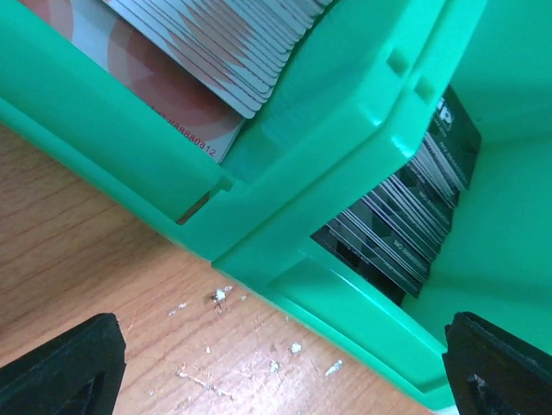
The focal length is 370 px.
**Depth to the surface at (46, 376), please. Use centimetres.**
6.6 centimetres from the camera.

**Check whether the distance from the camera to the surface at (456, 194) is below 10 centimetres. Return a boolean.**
False

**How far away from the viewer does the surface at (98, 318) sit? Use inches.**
3.4 inches from the camera.

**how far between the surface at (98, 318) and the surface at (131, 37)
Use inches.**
Estimated: 3.5 inches.

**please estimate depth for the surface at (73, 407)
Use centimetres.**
The surface at (73, 407) sits about 8.0 centimetres away.

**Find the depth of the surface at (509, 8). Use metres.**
The depth is 0.163 metres.

